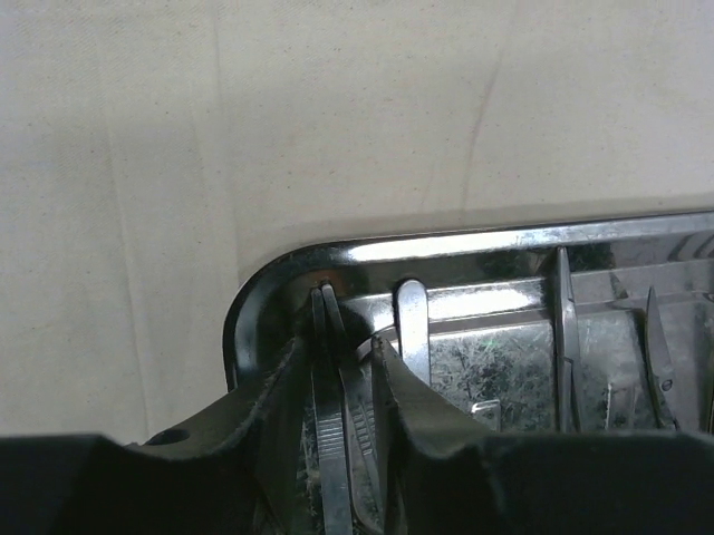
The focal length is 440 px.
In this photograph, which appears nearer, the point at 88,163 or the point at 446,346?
the point at 88,163

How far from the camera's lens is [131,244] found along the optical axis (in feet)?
0.445

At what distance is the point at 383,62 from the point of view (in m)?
0.137

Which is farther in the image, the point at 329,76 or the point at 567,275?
the point at 567,275

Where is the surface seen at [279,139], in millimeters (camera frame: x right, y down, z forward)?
(-27, -41, 137)

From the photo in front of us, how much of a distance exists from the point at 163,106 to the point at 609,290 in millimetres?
169

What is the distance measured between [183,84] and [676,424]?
9.05 inches

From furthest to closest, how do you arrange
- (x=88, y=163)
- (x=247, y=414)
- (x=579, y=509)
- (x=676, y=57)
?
(x=676, y=57), (x=88, y=163), (x=247, y=414), (x=579, y=509)

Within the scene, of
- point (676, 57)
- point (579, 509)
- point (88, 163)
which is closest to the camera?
point (579, 509)

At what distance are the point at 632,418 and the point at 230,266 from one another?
172mm

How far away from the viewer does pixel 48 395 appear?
14.1 centimetres

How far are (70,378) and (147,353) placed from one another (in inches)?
1.01

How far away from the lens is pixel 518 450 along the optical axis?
3.3 cm

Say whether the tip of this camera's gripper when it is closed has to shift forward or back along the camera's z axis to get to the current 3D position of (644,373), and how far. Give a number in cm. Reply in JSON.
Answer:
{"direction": "forward", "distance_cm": 2.8}

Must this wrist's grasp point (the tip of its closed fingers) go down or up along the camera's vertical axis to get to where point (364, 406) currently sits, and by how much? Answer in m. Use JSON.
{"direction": "down", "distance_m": 0.024}

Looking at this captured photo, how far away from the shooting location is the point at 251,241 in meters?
0.141

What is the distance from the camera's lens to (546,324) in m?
0.164

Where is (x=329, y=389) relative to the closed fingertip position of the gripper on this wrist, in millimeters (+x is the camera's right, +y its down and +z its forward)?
(-4, 17, 4)

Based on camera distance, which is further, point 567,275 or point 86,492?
point 567,275

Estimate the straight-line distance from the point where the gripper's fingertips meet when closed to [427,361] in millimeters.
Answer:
34

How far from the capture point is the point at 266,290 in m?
0.141

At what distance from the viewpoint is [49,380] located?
0.140 metres

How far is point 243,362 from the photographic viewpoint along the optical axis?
14.2 cm

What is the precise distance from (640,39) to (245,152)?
14.0 cm

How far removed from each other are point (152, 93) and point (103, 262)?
5.4 centimetres

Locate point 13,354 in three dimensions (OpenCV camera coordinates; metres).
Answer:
(-0.111, 0.027, 0.137)

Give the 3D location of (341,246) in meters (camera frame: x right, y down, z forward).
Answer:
(-0.007, -0.008, 0.144)
